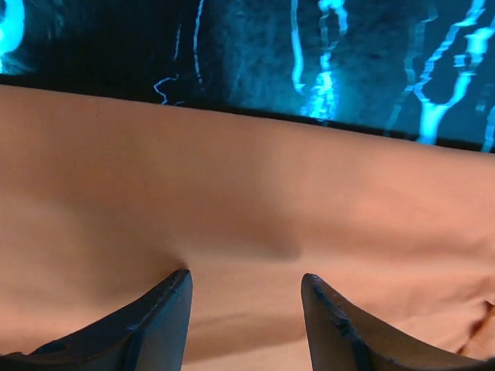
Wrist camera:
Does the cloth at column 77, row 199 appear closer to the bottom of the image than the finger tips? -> no
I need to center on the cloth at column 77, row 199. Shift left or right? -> left
